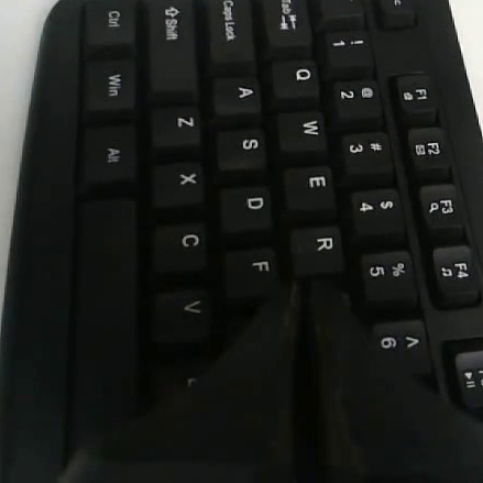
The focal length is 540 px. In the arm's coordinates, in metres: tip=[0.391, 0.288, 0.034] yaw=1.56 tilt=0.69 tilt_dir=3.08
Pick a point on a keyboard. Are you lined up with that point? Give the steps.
Keyboard: at (182, 120)
Where the gripper would land if lowered straight down: (296, 353)
Error right in the picture ≈ -0.036 m
Error up in the picture ≈ 0.069 m
Picture right, in the arm's axes = (cos(yaw), sin(yaw)) = (cos(1.56), sin(1.56)) = (0.011, 1.000)
Picture up, in the arm's axes = (-sin(yaw), cos(yaw)) = (-1.000, 0.011)
Move = error right · picture right + error up · picture up = -0.036 · (0.011, 1.000) + 0.069 · (-1.000, 0.011) = (-0.069, -0.035) m
New position = tip + move = (0.391, 0.288) + (-0.069, -0.035) = (0.322, 0.253) m
Length of the move = √((-0.069)² + (-0.035)²) = 0.077 m
Lined up (within 0.02 m)? 0.077 ≥ 0.02, so no
